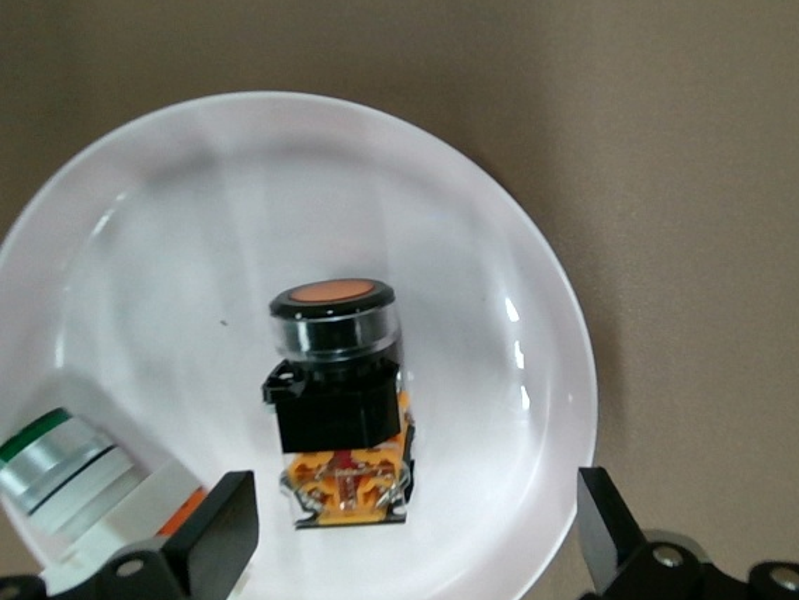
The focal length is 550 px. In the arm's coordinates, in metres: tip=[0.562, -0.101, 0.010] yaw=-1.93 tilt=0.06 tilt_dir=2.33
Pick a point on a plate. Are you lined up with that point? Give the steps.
Plate: at (145, 263)
Spot straight below the gripper: (416, 478)
Error right in the image ≈ -0.083 m
Error up in the image ≈ 0.064 m
Image right, in the arm's axes = (cos(yaw), sin(yaw)) = (cos(-1.93), sin(-1.93)) = (-0.352, -0.936)
Image up, in the arm's axes = (-sin(yaw), cos(yaw)) = (0.936, -0.352)
Move = error right × image right + error up × image up = -0.083 × (-0.352, -0.936) + 0.064 × (0.936, -0.352) = (0.089, 0.055) m
New position = tip + move = (0.562, -0.101) + (0.089, 0.055) = (0.651, -0.046) m
Distance to move = √(0.089² + 0.055²) = 0.105 m
Lined up (within 0.02 m)? 0.105 ≥ 0.02, so no
